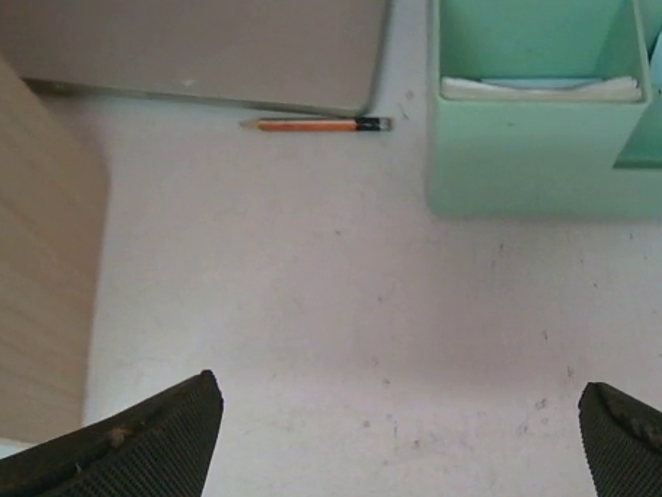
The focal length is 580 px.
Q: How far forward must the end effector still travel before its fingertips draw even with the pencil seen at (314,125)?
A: About 207 mm, forward only.
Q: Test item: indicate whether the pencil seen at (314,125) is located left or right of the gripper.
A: I'm going with left.
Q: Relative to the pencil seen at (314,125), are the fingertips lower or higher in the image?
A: In the image, the fingertips appear lower than the pencil seen at (314,125).
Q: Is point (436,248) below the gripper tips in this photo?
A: No.
